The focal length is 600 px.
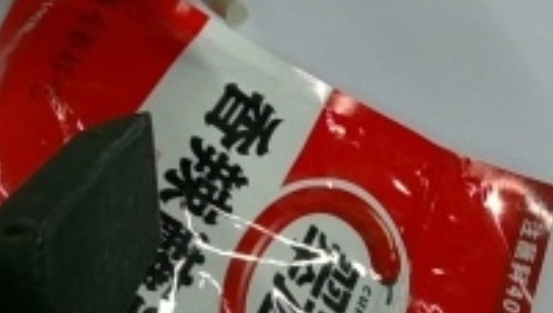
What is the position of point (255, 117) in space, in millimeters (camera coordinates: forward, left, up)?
(231, 7, 15)

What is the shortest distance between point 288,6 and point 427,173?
9.3 cm

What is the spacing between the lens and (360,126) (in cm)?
24.5

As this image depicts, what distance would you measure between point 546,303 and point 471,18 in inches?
5.27

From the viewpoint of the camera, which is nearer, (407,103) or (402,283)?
(402,283)

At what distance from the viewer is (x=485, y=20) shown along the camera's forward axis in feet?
0.927

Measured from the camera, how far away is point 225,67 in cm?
23.3

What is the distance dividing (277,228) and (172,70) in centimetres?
6.9

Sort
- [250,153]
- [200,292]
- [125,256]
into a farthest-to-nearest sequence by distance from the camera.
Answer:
1. [250,153]
2. [200,292]
3. [125,256]

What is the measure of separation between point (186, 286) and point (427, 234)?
3.61 inches

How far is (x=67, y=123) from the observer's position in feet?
0.658

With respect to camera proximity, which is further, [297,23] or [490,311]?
[297,23]

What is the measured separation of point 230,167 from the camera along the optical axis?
22.4 centimetres

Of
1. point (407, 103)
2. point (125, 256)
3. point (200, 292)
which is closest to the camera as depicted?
point (125, 256)

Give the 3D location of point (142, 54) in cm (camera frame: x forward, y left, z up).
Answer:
(21.9, 4.8, 3.7)

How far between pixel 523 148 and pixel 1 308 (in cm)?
24.2

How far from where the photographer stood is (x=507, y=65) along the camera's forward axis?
27.7 cm

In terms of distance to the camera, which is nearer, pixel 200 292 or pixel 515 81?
pixel 200 292

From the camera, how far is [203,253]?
210 mm

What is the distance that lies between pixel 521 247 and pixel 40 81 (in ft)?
0.599

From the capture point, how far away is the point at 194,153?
21.9cm

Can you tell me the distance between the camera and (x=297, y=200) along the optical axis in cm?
22.6

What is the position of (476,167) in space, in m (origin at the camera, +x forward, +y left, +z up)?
(0.243, -0.083, -0.004)
